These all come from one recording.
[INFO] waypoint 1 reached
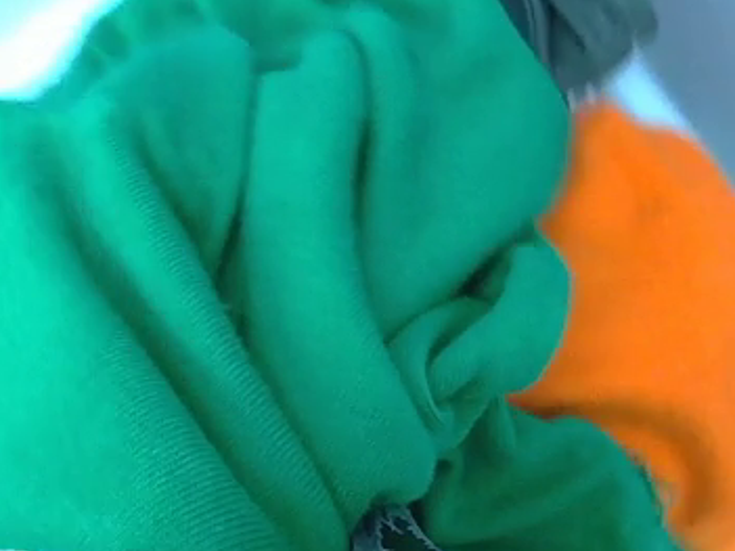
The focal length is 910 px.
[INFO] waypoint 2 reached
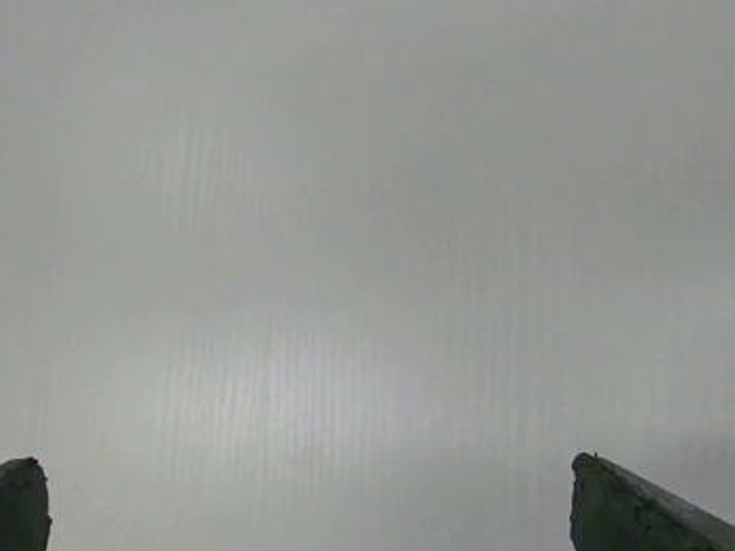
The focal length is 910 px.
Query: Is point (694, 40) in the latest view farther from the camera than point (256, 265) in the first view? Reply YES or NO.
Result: YES
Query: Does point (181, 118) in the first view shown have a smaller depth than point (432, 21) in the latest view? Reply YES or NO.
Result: YES
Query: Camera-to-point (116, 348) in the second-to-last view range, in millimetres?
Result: 105 millimeters
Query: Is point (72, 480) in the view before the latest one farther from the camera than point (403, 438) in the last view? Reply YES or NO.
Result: NO
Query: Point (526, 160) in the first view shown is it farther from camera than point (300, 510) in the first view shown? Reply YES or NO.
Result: YES
